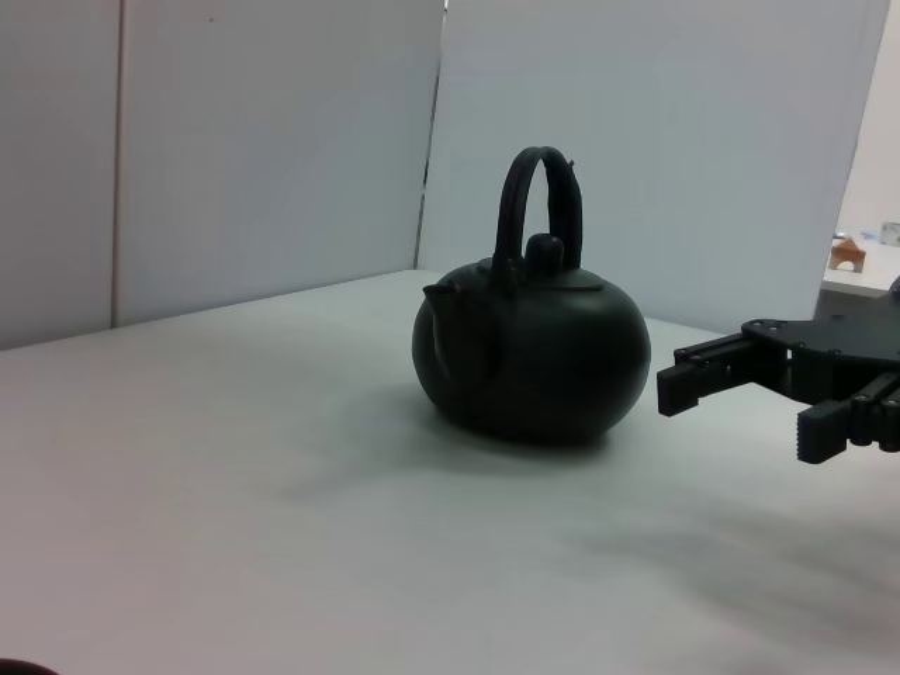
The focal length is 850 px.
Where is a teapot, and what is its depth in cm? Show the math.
Pixel: (532, 348)
Edges: (413, 361), (597, 276)
Apparent span = √((597 - 413)² + (361 - 276)²) = 203 px
Real span ≈ 11.1 cm
Depth = focal length × real span / apparent span = 850 × 11.1 / 203 = 46.5 cm
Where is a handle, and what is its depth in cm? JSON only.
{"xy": [564, 204], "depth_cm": 48.9}
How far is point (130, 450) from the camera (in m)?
0.398
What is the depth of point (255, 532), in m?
0.339
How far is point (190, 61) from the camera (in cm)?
58.4
